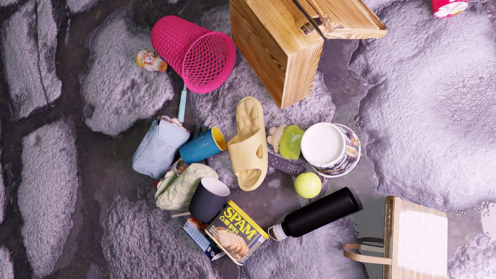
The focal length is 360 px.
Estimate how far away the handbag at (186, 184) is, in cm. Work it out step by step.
Endpoints: (164, 209), (210, 167)
Real size ≈ 18.1 cm
Apparent size = √((210 - 164)² + (209 - 167)²) = 62 px
Depth = focal length · real size / apparent size = 360 · 18.1 / 62 = 105.1 cm
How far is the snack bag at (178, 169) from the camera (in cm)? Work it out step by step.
Endpoints: (154, 188), (183, 162)
Real size ≈ 12.3 cm
Apparent size = √((183 - 154)² + (188 - 162)²) = 39 px
Depth = focal length · real size / apparent size = 360 · 12.3 / 39 = 113.5 cm
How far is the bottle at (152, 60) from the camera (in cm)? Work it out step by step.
Endpoints: (137, 55), (167, 68)
Real size ≈ 10.9 cm
Apparent size = √((167 - 137)² + (68 - 55)²) = 33 px
Depth = focal length · real size / apparent size = 360 · 10.9 / 33 = 118.9 cm
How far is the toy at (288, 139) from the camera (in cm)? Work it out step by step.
Endpoints: (266, 140), (301, 140)
Real size ≈ 9.1 cm
Apparent size = 301 - 266 = 35 px
Depth = focal length · real size / apparent size = 360 · 9.1 / 35 = 93.6 cm
